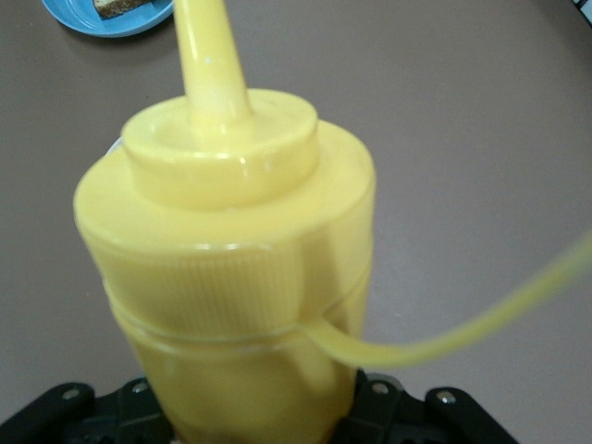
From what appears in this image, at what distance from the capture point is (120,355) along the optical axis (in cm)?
36.3

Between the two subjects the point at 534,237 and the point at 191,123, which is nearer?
the point at 191,123

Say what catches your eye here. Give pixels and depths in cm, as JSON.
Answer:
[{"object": "bottle", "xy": [231, 277], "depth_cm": 7.7}]

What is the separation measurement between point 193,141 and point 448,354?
0.336m

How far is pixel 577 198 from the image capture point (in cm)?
34.9

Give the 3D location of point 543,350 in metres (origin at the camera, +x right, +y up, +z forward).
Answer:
(0.227, -0.117, 0.328)

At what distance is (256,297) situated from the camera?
8.0 cm

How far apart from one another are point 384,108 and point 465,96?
0.283ft

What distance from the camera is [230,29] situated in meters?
0.414

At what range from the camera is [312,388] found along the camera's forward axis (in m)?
0.096

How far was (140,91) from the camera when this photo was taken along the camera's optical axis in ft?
1.346

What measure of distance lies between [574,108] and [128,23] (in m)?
0.500

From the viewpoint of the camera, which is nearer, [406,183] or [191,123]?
[191,123]

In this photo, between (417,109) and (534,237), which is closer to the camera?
(534,237)

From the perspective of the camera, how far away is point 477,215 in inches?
13.93

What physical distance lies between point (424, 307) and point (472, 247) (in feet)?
0.249

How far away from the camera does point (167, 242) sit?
7.2 cm

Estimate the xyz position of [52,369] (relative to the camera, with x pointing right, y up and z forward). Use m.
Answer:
(-0.255, -0.151, 0.367)
